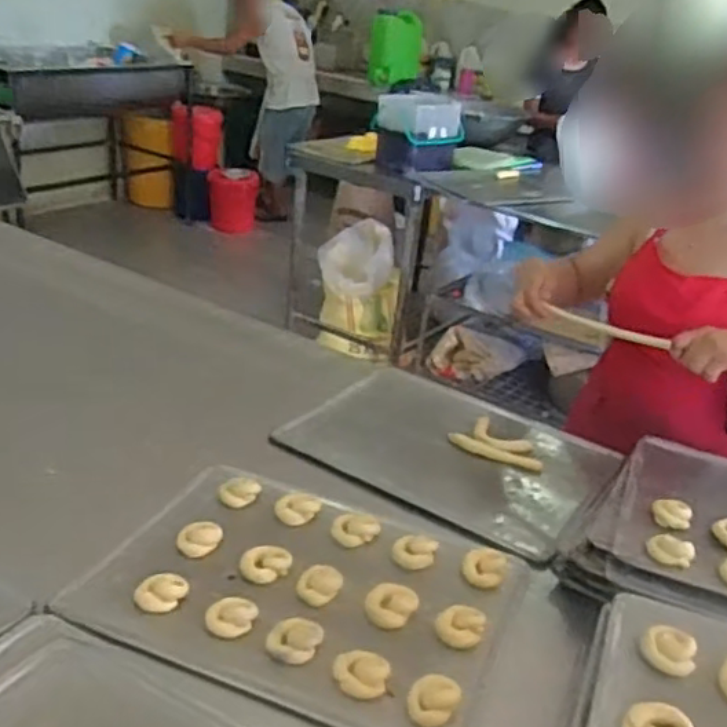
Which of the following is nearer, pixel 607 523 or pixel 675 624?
pixel 675 624

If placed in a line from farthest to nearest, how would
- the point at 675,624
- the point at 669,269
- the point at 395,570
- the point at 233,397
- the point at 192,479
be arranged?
the point at 233,397 > the point at 669,269 > the point at 192,479 > the point at 395,570 > the point at 675,624

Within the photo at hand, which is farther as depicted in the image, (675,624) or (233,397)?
(233,397)

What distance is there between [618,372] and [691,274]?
23.4 cm

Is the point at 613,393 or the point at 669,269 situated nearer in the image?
the point at 669,269

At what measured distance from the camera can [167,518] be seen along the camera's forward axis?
1024mm

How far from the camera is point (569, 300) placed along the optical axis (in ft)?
4.881

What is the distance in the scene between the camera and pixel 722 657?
0.788 meters

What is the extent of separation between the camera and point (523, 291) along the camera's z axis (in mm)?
1304

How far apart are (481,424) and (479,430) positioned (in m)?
0.012

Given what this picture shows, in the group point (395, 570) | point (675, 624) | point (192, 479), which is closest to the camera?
point (675, 624)

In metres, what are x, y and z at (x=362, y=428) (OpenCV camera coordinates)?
(-0.001, 0.101, 1.251)

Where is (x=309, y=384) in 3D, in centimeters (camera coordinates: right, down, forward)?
(-9.9, 3.9, 148.4)

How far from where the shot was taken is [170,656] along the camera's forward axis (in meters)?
0.814

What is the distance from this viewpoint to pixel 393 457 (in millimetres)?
1216

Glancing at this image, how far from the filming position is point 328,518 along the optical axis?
1.051 m

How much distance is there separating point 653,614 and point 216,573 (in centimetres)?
48.1

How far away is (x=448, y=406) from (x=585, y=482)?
25.9 cm

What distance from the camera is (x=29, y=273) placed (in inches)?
67.95

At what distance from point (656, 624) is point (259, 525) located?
0.485 meters

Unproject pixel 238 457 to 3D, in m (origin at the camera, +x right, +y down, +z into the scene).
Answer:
(-0.187, 0.142, 1.226)

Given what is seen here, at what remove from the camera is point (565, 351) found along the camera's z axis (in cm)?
277.6

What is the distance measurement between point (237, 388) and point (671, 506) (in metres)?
0.768
